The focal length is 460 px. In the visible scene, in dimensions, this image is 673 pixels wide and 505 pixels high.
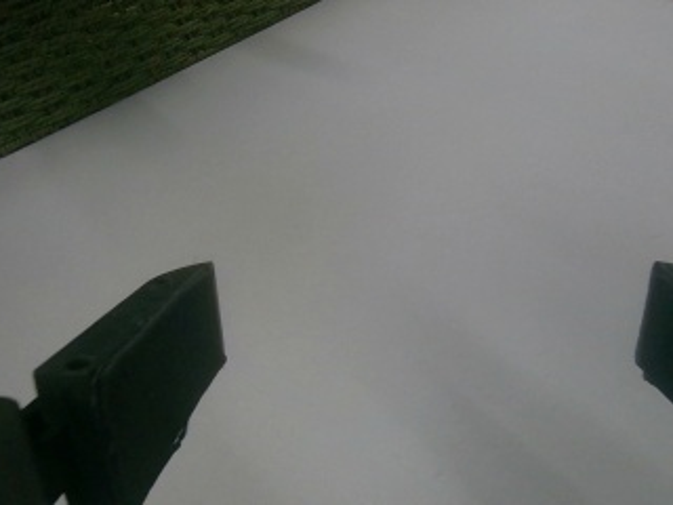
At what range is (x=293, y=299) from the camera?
0.717 feet

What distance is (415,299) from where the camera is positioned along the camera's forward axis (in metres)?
0.202

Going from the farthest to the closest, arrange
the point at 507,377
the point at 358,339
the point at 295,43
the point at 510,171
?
the point at 295,43 → the point at 510,171 → the point at 358,339 → the point at 507,377

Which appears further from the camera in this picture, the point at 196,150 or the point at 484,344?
the point at 196,150

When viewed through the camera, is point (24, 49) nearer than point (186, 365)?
No

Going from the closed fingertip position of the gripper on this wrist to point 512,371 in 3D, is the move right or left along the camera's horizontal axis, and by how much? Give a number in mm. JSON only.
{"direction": "right", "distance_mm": 48}

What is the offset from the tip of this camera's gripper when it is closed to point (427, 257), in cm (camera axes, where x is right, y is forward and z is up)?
(2.5, 10.5, 0.4)

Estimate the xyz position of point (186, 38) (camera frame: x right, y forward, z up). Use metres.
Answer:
(-0.131, 0.413, 0.188)

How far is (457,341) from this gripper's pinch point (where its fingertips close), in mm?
84

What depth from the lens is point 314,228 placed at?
0.813ft

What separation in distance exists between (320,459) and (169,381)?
10.6 centimetres

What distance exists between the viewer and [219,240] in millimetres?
258

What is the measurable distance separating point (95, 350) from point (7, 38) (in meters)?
0.375

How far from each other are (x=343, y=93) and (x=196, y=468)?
263 millimetres

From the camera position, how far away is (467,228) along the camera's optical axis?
223mm

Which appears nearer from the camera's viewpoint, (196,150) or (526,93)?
(526,93)

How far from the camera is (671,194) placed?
207mm

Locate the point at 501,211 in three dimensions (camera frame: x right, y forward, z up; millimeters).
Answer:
(84, 225, 21)

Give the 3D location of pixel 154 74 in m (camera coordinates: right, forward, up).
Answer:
(-0.157, 0.411, 0.155)

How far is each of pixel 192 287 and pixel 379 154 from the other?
0.212 metres

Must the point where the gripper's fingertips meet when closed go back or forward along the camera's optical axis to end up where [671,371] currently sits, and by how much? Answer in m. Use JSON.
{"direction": "back", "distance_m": 0.033}

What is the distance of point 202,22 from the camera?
0.414 meters

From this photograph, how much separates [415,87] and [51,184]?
0.871 feet

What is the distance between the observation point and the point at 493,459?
0.151m

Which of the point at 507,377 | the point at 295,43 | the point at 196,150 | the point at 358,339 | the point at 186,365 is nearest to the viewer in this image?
the point at 186,365

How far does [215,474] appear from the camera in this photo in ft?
0.564

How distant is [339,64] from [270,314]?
242 mm
